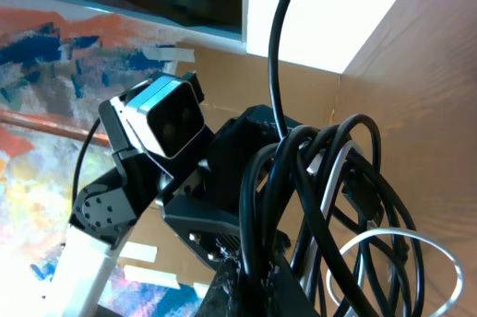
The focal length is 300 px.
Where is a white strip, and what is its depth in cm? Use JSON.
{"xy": [139, 275], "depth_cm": 94.0}
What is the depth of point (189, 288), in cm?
94.8
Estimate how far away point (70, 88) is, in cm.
103.3
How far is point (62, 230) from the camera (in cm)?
95.4
